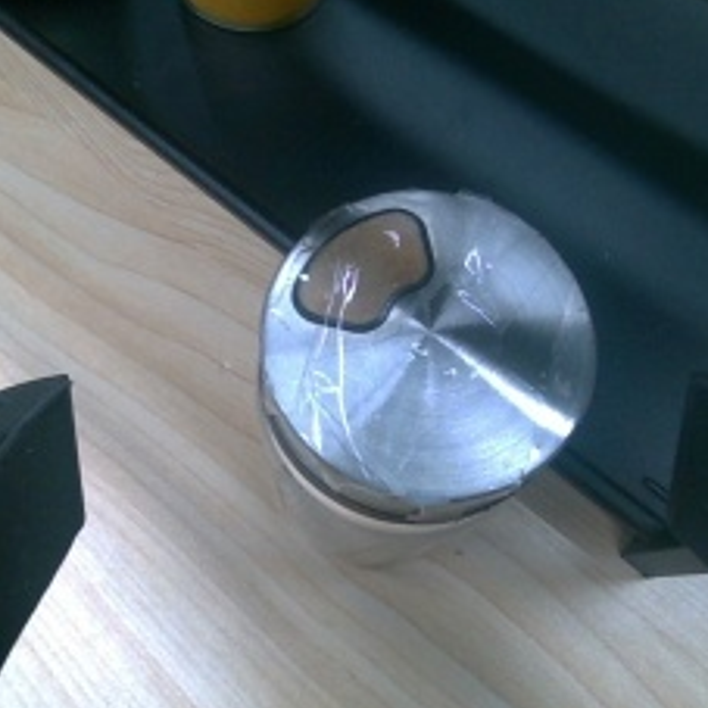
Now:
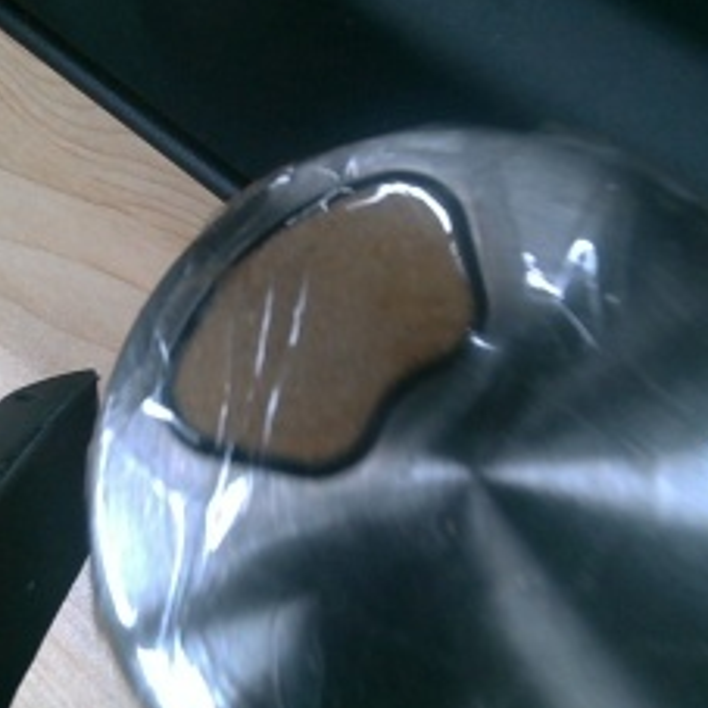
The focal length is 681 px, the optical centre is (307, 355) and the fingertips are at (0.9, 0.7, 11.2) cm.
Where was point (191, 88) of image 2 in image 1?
[247, 155]
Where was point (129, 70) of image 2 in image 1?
[201, 142]
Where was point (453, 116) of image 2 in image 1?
[425, 183]
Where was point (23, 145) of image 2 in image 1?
[117, 196]
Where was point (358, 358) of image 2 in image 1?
[378, 284]
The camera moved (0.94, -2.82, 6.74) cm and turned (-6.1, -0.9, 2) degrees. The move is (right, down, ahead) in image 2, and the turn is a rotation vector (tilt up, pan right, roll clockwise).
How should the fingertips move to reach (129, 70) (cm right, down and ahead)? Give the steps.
Same point in image 1: (201, 142)
Lens distortion: small
With the camera's turn undone = (201, 142) rotated by (6.1, 0.9, -2) degrees = (199, 64)
Shift in x = 199 − 129 = 70 px
Pixels from centre = 199 − 307 = -108 px
Depth = (focal length × move right − pixels from centre × move ahead) ÷ shift = (681 × 0.94 − (-108) × 6.74) ÷ 70 = (640.14 − (-727.92)) ÷ 70 = 1368.06 ÷ 70 = 19.5 cm
Right of the camera = (x − centre x) × depth ÷ focal length = (129 − 307) × 19.5 ÷ 681 = -5.1 cm
Down from the camera = (y − centre y) × depth ÷ focal length = (70 − 355) × 19.5 ÷ 681 = -8.2 cm
From the fingertips = (right, down, depth) − fingertips = (-5.1, -8.2, 19.5) − (0.9, 0.7, 11.2) = (-6.0, -8.9, 8.3) cm
If I closed now, would that point be between the fingertips? no
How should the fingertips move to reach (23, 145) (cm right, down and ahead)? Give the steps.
Same point in image 1: (117, 196)
Lens distortion: small
With the camera's turn undone = (117, 196) rotated by (6.1, 0.9, -2) degrees = (116, 125)
Shift in x = 116 − 23 = 93 px
Pixels from centre = 116 − 307 = -191 px
Depth = (focal length × move right − pixels from centre × move ahead) ÷ shift = (681 × 0.94 − (-191) × 6.74) ÷ 93 = (640.14 − (-1287.34)) ÷ 93 = 1927.48 ÷ 93 = 20.7 cm
Right of the camera = (x − centre x) × depth ÷ focal length = (23 − 307) × 20.7 ÷ 681 = -8.6 cm
Down from the camera = (y − centre y) × depth ÷ focal length = (145 − 355) × 20.7 ÷ 681 = -6.4 cm
From the fingertips = (right, down, depth) − fingertips = (-8.6, -6.4, 20.7) − (0.9, 0.7, 11.2) = (-9.5, -7.1, 9.5) cm
If I closed now, would that point be between the fingertips? no
